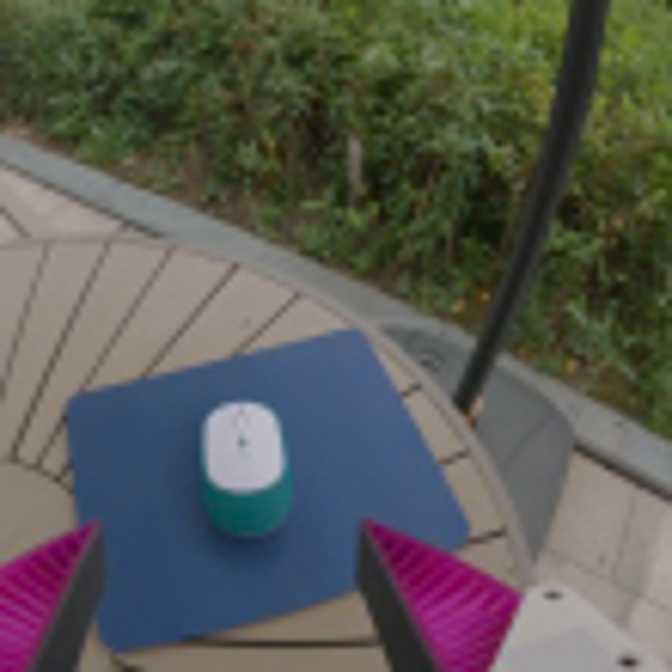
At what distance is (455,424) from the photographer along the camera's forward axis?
416 millimetres

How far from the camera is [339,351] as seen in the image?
17.71 inches

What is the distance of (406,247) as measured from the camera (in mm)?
1565

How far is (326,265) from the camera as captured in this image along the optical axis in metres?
1.65

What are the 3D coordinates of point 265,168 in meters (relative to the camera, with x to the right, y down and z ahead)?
(-0.212, -0.537, 1.641)

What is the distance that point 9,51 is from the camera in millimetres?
1878

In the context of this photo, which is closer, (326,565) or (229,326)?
(326,565)

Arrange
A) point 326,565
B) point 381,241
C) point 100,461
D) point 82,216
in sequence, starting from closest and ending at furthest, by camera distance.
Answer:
point 326,565 < point 100,461 < point 381,241 < point 82,216

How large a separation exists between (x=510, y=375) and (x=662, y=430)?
1.910 feet

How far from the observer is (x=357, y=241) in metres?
1.64

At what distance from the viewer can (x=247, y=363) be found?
431 mm

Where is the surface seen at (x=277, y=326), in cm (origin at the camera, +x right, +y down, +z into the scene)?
(-5.0, -0.8, 46.8)

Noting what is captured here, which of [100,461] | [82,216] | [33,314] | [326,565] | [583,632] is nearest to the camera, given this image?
[583,632]

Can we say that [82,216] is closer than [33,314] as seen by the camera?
No

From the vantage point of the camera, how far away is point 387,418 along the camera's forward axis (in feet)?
1.34

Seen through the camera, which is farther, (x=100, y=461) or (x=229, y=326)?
(x=229, y=326)

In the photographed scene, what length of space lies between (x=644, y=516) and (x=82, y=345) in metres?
1.40

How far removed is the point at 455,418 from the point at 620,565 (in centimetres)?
106.2

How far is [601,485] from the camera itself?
1.25 meters

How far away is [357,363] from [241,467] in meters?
0.15

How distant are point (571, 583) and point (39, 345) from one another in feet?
3.94

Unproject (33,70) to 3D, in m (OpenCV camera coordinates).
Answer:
(-1.280, -1.194, 1.869)
